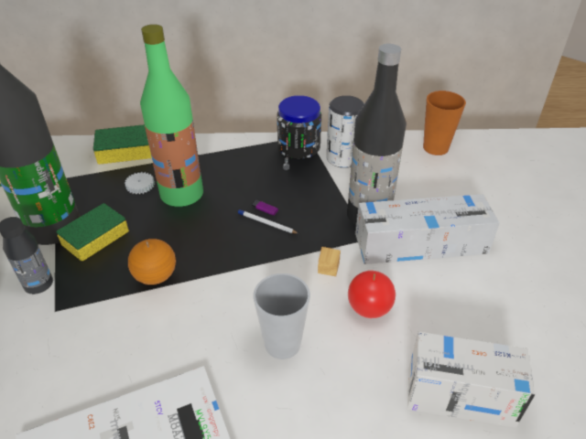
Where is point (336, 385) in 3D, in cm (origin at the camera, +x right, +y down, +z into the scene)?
(5.6, 21.3, 69.5)

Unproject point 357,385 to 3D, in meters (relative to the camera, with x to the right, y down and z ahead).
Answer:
(0.083, 0.213, 0.695)

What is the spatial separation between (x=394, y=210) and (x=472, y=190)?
0.228 metres

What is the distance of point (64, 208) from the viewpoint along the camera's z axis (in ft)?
2.819

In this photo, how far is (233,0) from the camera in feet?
3.916

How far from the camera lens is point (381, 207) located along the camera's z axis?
842mm

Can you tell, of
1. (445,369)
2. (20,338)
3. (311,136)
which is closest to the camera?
(445,369)

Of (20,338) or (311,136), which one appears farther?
(311,136)

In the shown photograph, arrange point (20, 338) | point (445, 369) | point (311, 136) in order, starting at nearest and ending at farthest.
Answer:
point (445, 369) → point (20, 338) → point (311, 136)

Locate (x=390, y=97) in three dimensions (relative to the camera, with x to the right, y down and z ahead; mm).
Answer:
(137, -172, 761)

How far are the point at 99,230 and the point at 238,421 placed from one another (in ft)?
1.256

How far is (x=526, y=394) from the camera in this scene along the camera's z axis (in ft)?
1.973

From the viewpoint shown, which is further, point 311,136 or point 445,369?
point 311,136

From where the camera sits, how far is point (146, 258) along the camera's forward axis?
0.777 meters

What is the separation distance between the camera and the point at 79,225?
34.14 inches

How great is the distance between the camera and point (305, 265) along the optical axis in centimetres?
84.7

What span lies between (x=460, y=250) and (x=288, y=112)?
0.392 m

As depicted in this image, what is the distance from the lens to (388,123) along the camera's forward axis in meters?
0.773

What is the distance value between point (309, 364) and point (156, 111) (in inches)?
17.05

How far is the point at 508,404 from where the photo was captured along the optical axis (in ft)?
2.039

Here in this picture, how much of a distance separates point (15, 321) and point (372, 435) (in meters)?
0.513

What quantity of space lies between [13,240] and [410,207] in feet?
1.873
